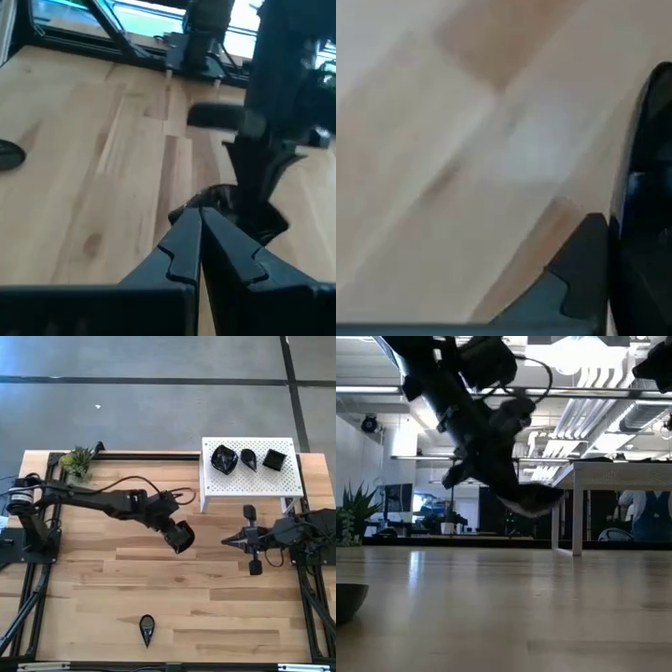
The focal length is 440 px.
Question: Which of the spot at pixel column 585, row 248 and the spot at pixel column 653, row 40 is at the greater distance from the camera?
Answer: The spot at pixel column 653, row 40

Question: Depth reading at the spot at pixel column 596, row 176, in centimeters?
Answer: 18.7 centimeters

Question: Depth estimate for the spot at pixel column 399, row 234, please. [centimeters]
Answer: 16.8 centimeters

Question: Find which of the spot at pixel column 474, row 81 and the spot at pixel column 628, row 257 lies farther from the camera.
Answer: The spot at pixel column 474, row 81

